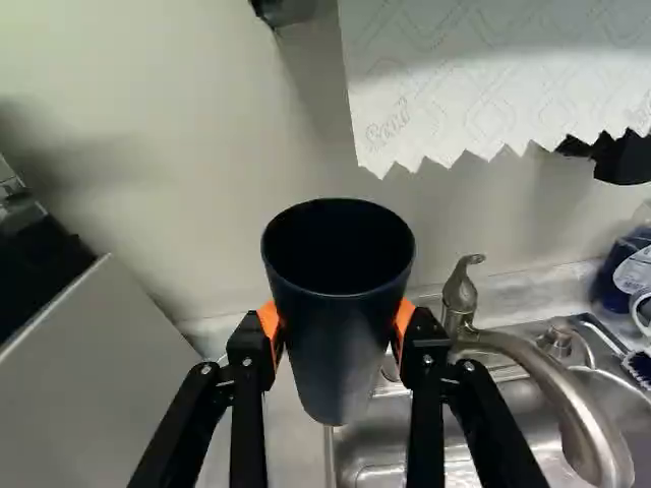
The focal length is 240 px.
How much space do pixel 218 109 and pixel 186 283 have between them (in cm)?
31.2

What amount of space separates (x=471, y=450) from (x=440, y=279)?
0.408m

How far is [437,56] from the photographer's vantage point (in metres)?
0.136

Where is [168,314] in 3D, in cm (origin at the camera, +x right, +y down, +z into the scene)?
(-34.3, 12.6, 50.0)

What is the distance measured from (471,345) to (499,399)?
289mm

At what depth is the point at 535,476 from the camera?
76mm

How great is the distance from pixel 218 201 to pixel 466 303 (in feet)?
1.306

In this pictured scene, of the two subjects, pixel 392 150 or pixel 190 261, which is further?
pixel 190 261

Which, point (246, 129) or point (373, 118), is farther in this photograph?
point (246, 129)

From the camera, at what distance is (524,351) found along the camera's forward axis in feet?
0.849

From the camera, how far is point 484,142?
0.147m

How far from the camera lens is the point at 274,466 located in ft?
1.218

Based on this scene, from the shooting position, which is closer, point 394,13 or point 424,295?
point 394,13

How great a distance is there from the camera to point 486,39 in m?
0.133

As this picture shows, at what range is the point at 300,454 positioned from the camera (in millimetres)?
376

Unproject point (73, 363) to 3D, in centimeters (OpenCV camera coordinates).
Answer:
(-28.9, 12.2, 26.1)

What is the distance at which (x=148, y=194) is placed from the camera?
358 millimetres
